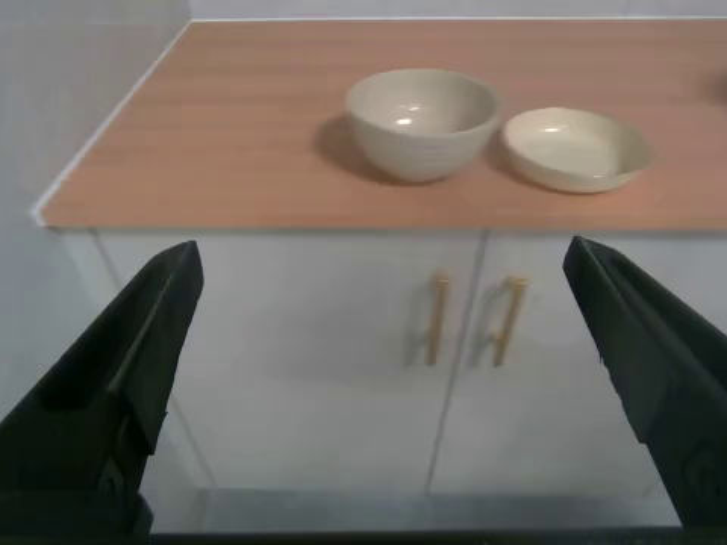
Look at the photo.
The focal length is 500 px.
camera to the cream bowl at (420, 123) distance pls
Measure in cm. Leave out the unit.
52.6
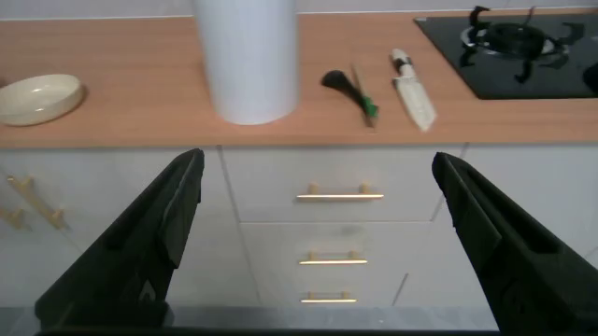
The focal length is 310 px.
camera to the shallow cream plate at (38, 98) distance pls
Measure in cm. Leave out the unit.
51.7
